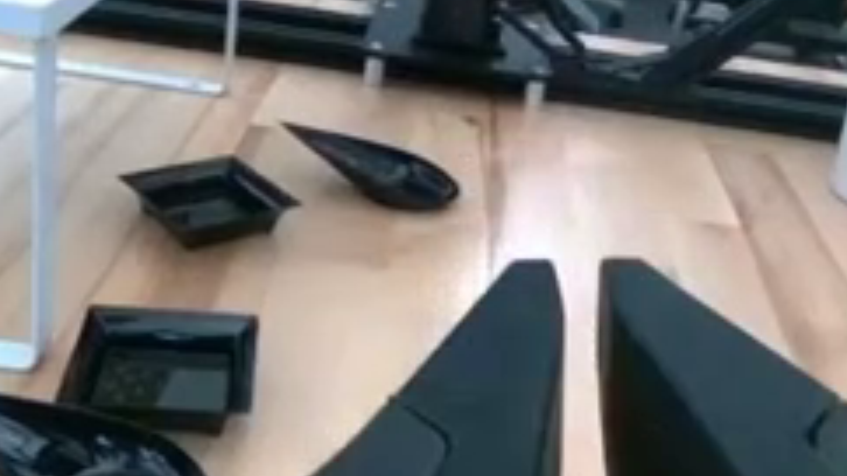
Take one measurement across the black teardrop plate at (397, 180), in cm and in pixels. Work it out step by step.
Real size ≈ 8.1 cm
Opposite edges: (309, 149), (455, 198)
Apparent size = √((455 − 309)² + (198 − 149)²) = 154 px
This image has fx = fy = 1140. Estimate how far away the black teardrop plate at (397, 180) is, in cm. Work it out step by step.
Distance = focal length × real size ÷ apparent size = 1140 × 8.1 ÷ 154 = 60.0 cm
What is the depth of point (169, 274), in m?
0.482
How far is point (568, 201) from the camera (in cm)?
61.8
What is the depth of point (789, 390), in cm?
7.7
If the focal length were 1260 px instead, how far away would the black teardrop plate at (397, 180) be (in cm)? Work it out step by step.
Distance = focal length × real size ÷ apparent size = 1260 × 8.1 ÷ 154 = 66.3 cm
